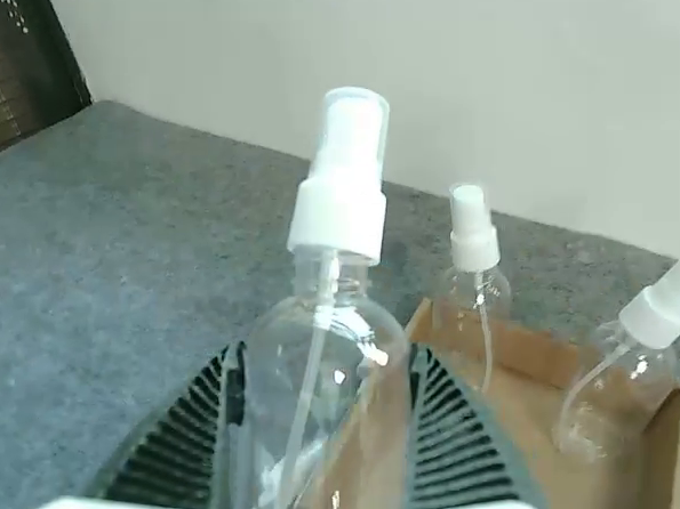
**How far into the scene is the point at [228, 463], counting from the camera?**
approx. 87 millimetres

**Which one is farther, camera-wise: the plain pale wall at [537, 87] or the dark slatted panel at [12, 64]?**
the dark slatted panel

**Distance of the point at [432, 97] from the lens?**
approx. 420 millimetres

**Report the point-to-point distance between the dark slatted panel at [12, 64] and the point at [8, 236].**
approx. 268 millimetres

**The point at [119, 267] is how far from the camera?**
approx. 439 millimetres

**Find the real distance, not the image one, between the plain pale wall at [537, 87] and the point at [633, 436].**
approx. 239 millimetres

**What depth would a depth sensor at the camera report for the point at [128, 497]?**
approx. 77 millimetres

